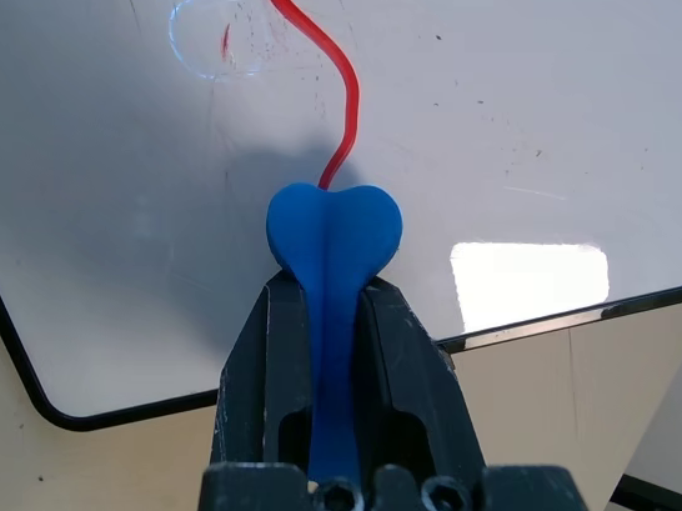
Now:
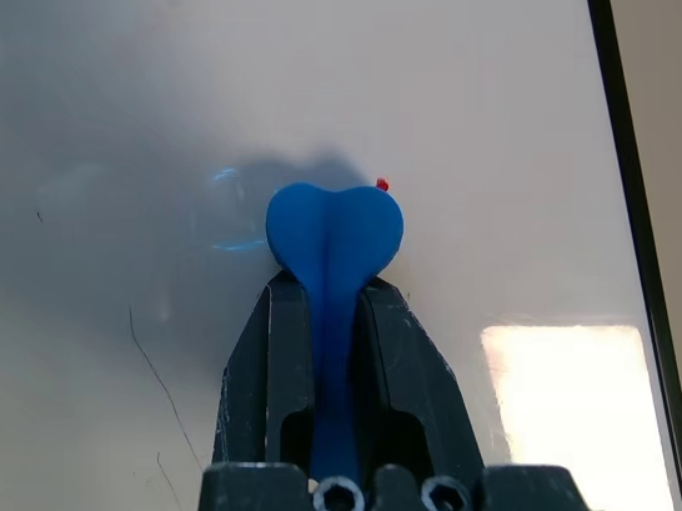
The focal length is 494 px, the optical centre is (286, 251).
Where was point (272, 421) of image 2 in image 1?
on the gripper
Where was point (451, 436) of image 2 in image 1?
on the gripper
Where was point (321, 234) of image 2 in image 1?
moved
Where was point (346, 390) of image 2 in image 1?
on the gripper
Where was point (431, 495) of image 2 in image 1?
on the gripper
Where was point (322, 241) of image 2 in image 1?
moved
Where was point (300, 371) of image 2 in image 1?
on the gripper
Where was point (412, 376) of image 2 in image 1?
on the gripper
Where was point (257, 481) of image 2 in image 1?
on the gripper
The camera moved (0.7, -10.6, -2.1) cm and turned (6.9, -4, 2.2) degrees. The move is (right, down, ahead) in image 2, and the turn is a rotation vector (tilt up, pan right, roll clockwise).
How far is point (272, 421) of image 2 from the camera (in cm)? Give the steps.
Same point in image 1: it moves with the camera, so can't triangulate
Estimated depth ~ 7.4 cm
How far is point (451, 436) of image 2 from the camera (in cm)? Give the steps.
Same point in image 1: it moves with the camera, so can't triangulate
Estimated depth ~ 7.4 cm
